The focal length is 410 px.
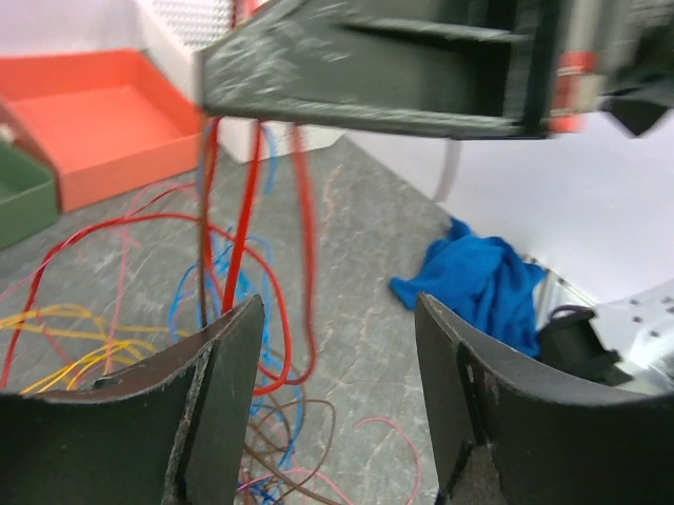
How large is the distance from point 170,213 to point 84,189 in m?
0.09

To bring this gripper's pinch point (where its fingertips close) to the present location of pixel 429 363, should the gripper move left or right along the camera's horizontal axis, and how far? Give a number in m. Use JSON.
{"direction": "right", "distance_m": 0.027}

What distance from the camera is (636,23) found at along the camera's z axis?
0.13m

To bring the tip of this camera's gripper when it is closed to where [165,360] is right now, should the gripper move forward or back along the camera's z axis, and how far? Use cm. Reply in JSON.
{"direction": "back", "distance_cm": 6.1}

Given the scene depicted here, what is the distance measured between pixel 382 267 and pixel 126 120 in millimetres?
396

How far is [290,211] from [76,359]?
306 millimetres

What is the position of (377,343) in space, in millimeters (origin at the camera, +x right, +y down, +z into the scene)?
(41, 105, 485)

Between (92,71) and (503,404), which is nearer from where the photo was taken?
(503,404)

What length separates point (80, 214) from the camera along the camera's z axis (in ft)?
1.42

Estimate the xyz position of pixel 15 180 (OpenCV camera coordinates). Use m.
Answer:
(-0.321, -0.072, 0.399)

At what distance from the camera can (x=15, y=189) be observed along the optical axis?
1.337 ft

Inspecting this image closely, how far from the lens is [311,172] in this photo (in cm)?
64.1

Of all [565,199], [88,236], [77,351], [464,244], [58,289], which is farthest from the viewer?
[565,199]

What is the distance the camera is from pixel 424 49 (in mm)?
109

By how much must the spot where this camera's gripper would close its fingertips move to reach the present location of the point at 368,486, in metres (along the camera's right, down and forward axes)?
(0.025, 0.196, 0.229)

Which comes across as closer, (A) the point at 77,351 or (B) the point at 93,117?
(A) the point at 77,351

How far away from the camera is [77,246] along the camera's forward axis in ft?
1.34

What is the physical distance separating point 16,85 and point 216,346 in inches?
22.04

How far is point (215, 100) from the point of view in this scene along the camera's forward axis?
0.09 meters

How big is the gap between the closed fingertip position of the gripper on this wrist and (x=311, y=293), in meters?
0.34

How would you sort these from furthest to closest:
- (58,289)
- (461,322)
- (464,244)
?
(464,244), (58,289), (461,322)

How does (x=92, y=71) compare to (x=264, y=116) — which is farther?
(x=92, y=71)

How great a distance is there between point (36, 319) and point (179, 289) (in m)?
0.12

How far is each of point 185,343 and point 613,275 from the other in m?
0.76

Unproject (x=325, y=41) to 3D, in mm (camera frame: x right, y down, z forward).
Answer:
(-4, -52, 100)

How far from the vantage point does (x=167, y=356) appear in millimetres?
91

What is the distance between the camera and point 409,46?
108 mm
